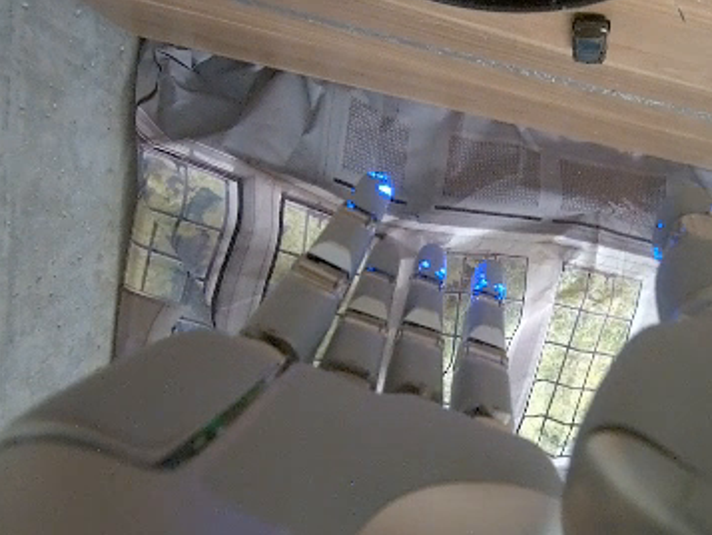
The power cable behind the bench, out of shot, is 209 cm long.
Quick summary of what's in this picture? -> A grey robot hand with blue lights on its fingertips is held over a crinkled sheet printed with windows, next to a wooden surface with a small dark object on it.
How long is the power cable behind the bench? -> 209 cm
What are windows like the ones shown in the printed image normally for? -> Letting in light and air
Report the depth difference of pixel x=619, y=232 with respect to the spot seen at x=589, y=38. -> ~36.4 cm
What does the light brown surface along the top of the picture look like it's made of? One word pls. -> Wood
